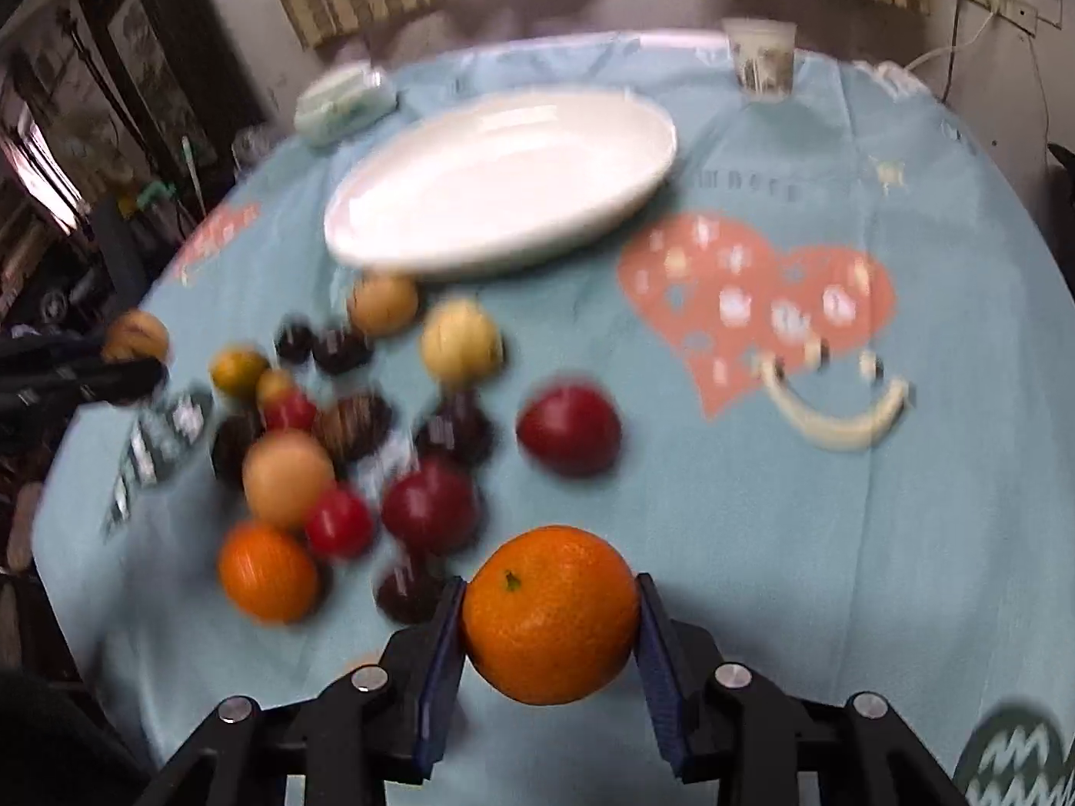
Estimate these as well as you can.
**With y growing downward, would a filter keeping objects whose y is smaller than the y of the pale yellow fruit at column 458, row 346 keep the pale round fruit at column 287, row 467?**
No.

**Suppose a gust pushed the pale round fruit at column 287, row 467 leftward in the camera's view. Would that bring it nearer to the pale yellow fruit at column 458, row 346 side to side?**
No.

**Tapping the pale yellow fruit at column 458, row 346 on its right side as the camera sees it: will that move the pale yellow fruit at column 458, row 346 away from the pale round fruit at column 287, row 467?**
No.

